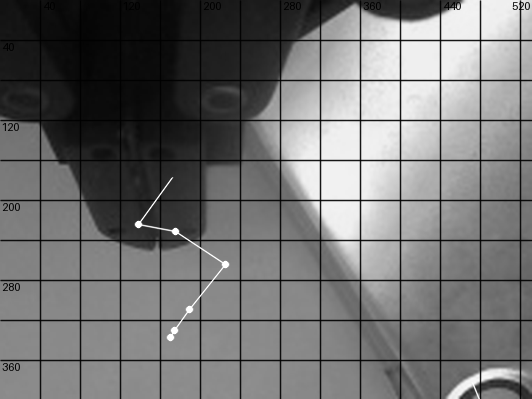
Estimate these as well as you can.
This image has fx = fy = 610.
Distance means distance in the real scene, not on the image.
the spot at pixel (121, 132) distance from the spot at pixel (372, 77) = 0.038 m
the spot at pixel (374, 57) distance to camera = 0.089 m
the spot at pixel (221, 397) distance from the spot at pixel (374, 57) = 0.080 m
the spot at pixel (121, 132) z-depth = 0.073 m
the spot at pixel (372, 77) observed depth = 0.090 m
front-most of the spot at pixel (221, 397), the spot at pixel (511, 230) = The spot at pixel (511, 230)
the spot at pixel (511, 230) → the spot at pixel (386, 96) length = 0.028 m
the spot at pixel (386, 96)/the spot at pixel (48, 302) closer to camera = The spot at pixel (386, 96)
